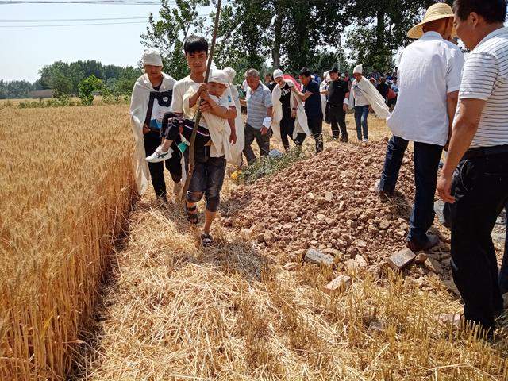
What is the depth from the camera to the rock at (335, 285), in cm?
282.8
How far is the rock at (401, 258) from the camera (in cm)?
306.1
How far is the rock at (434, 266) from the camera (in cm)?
304.1
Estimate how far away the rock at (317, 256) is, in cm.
326.5
